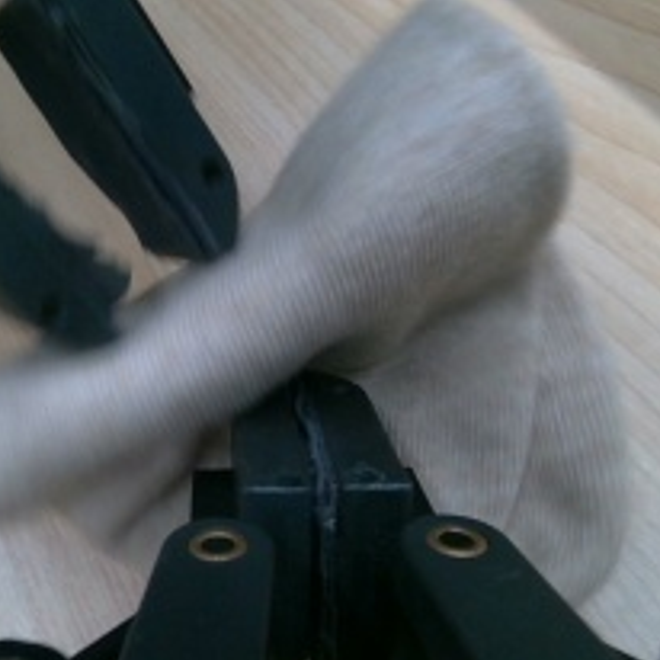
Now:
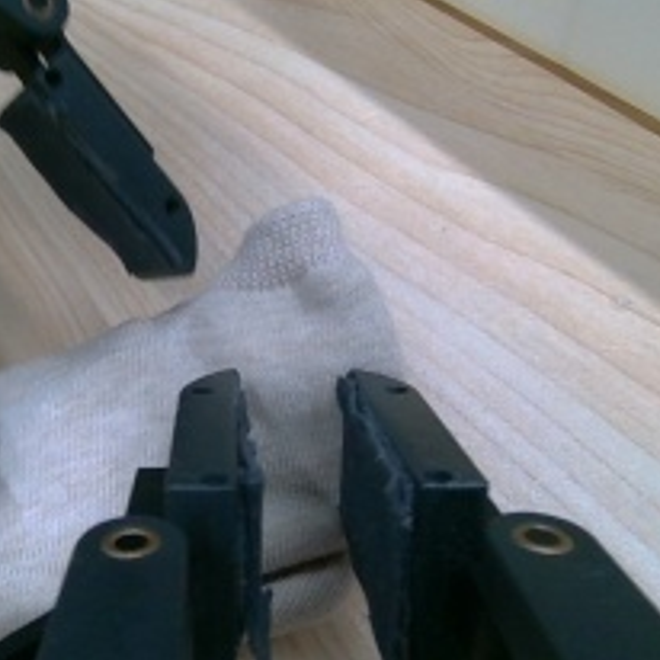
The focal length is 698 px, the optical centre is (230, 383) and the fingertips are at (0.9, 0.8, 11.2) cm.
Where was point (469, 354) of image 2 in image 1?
[568, 254]
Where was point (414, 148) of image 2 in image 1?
[520, 30]
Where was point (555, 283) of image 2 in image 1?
out of view
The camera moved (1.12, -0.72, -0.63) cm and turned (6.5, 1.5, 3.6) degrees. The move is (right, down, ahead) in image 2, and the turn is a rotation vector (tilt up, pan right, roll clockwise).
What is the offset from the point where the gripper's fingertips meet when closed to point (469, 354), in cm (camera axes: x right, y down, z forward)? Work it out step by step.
Same point in image 1: (568, 254)
Lens distortion: small
With the camera's turn undone = (568, 254) rotated by (-6.5, -1.5, -3.6) degrees = (535, 316)
Disparity in x = 535 - 469 = 66 px
Pixels from centre = 535 - 230 = 305 px
Depth = (focal length × move right - pixels from centre × move ahead) / disparity = (698 × 1.12 - 305 × (-0.63)) / 66 = (781.76 - (-192.15)) / 66 = 973.91 / 66 = 14.8 cm
Right of the camera = (x - centre x) × depth / focal length = (469 - 230) × 14.8 / 698 = 5.1 cm
Down from the camera = (y - centre y) × depth / focal length = (354 - 383) × 14.8 / 698 = -0.6 cm
Offset = (right, down, depth) - fingertips = (5.1, -0.6, 14.8) - (0.9, 0.8, 11.2) = (4.2, -1.4, 3.6) cm
Between the fingers? no
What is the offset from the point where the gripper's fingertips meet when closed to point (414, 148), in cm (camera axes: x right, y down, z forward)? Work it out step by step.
Same point in image 1: (520, 30)
Lens distortion: small
With the camera's turn undone = (520, 30) rotated by (-6.5, -1.5, -3.6) degrees = (466, 112)
Disparity in x = 466 - 414 = 52 px
Pixels from centre = 466 - 230 = 236 px
Depth = (focal length × move right - pixels from centre × move ahead) / disparity = (698 × 1.12 - 236 × (-0.63)) / 52 = (781.76 - (-148.68)) / 52 = 930.44 / 52 = 17.9 cm
Right of the camera = (x - centre x) × depth / focal length = (414 - 230) × 17.9 / 698 = 4.7 cm
Down from the camera = (y - centre y) × depth / focal length = (148 - 383) × 17.9 / 698 = -6.0 cm
Offset = (right, down, depth) - fingertips = (4.7, -6.0, 17.9) - (0.9, 0.8, 11.2) = (3.8, -6.8, 6.7) cm
Between the fingers? no
